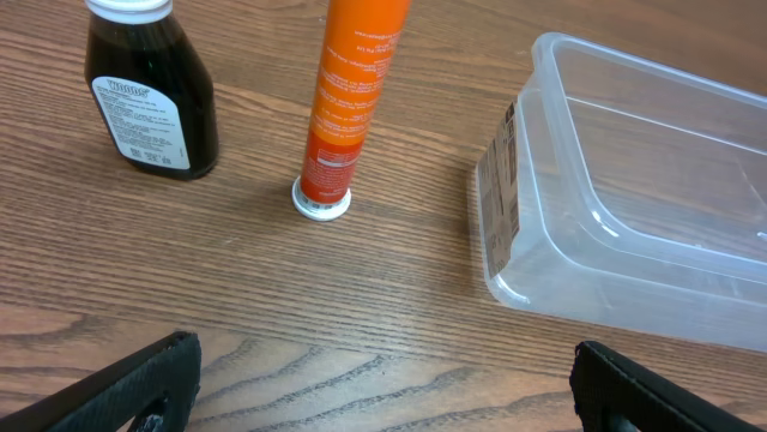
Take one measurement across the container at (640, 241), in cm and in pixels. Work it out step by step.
Physical size ≈ 15.5 cm
Opposite edges: (616, 327), (664, 66)
Apparent size = √((664 - 616)² + (327 - 66)²) = 265 px
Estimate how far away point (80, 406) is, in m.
0.060
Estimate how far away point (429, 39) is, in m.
0.357
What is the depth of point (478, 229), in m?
0.254
